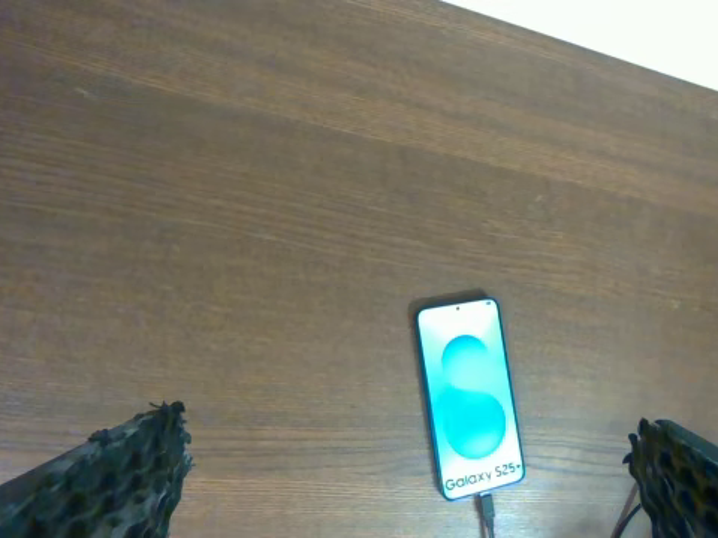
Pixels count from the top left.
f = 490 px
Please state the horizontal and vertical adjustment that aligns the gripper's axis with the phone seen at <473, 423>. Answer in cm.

Right: 4.4 cm and down: 22.0 cm.

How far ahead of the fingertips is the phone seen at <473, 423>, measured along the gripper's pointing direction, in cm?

23.5 cm.

